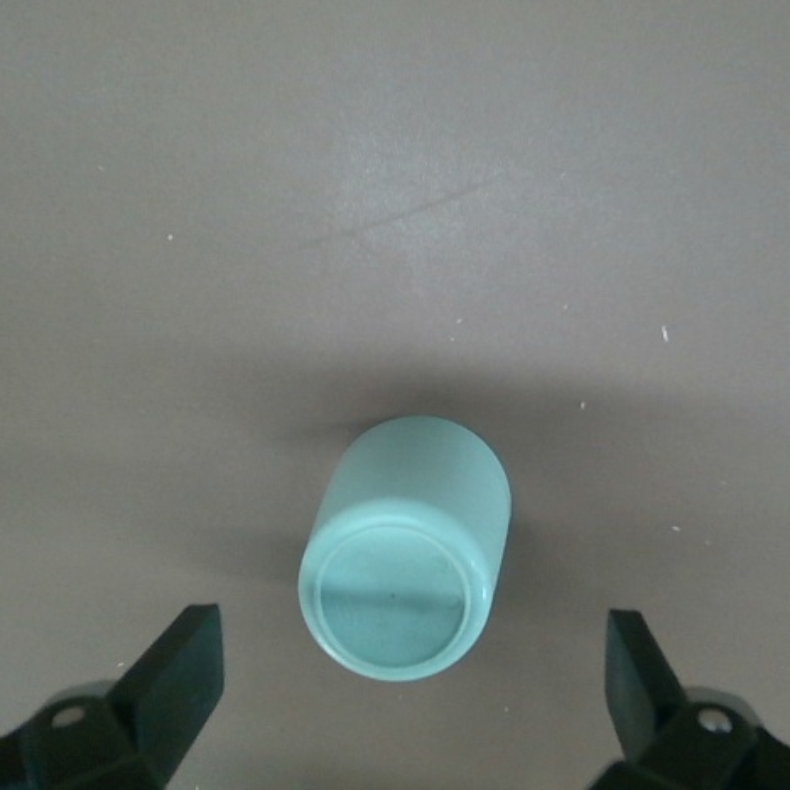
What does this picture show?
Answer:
A pale turquoise cup sits upside down on a plain grey-brown surface, with two dark gripper fingers reaching in from the bottom corners.
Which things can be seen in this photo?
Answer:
A light turquoise cup, a grey-brown surface with small white specks, and two black gripper fingers.
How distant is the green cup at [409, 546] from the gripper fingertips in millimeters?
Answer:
About 25 millimeters.
